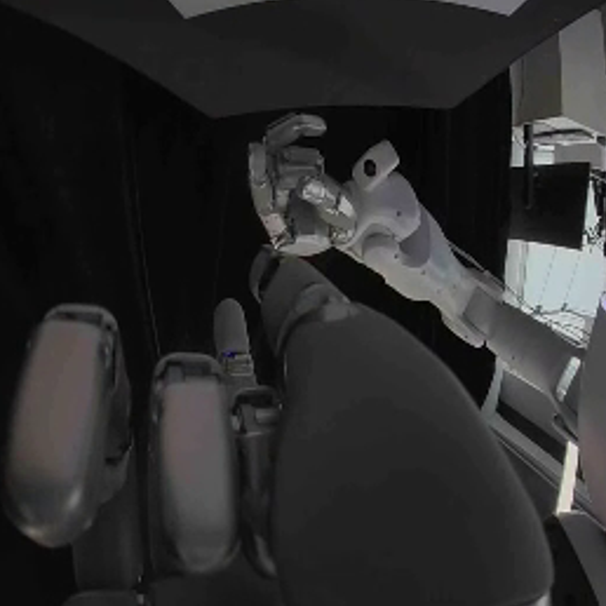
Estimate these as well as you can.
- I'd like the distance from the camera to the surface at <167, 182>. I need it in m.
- Approximately 0.735 m.
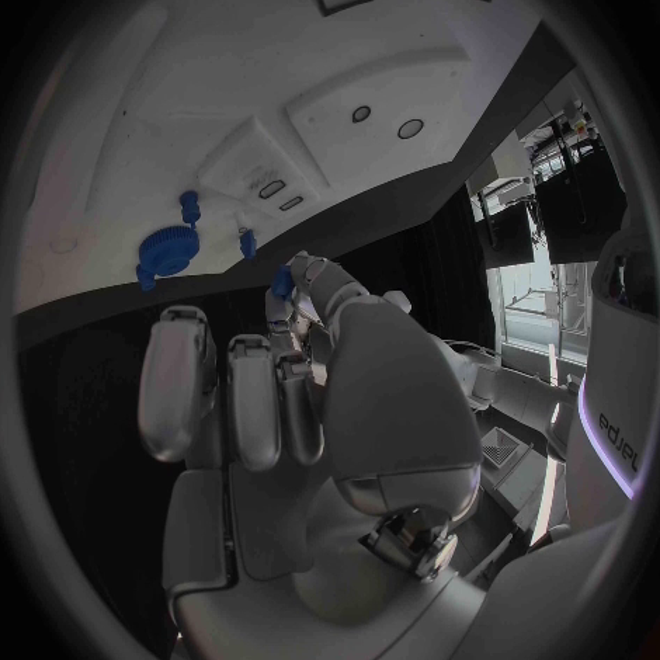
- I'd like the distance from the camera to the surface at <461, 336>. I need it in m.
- Approximately 1.176 m.
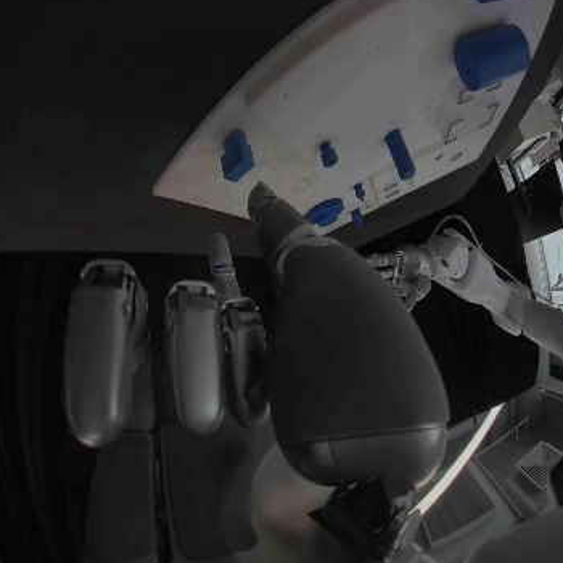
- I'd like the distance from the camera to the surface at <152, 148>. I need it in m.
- Approximately 0.130 m.
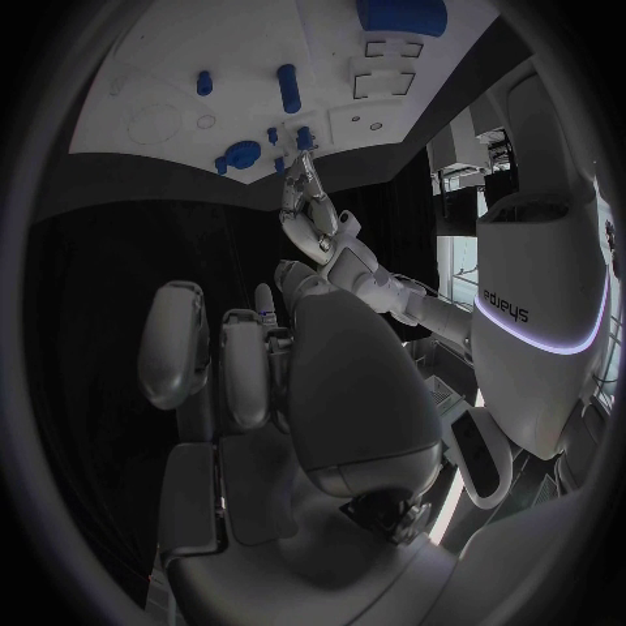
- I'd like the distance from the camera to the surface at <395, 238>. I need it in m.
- Approximately 1.329 m.
